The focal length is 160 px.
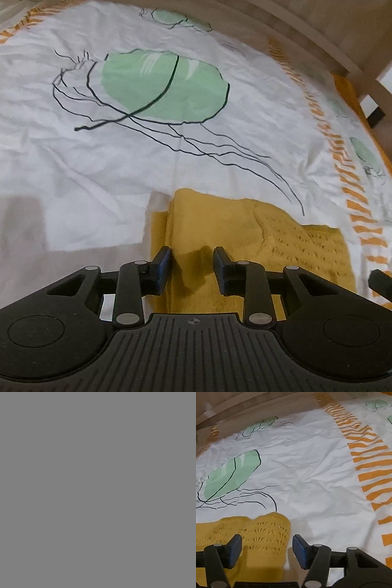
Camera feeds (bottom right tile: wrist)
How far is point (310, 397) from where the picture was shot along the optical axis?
87.0 centimetres

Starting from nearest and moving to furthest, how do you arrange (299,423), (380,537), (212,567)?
(212,567), (380,537), (299,423)

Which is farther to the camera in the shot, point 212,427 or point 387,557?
point 212,427

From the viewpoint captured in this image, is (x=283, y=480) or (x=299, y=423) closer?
(x=283, y=480)

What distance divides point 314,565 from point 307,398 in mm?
1013

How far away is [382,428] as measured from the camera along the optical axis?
38.6 cm

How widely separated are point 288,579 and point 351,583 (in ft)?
0.399

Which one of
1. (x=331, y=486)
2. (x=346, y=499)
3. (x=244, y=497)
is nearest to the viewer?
(x=346, y=499)

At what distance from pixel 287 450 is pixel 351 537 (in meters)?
0.309

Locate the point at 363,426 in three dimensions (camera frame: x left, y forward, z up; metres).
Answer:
(-0.217, 0.429, 0.194)

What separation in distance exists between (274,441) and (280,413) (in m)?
0.450

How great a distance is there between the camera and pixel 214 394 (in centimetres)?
99.3

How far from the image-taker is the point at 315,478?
0.988 feet

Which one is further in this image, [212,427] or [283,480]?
[212,427]

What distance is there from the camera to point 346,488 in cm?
25.5

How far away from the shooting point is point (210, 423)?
1.124m

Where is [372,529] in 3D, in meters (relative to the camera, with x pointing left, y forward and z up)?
(-0.101, 0.181, -0.046)

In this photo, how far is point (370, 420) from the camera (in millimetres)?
451

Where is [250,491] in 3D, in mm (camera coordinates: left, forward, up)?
(93, 336, -3)

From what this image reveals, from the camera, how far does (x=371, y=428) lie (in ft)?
1.291

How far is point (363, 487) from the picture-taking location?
9.70 inches

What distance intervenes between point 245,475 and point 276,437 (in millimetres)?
213

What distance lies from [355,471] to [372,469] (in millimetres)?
34
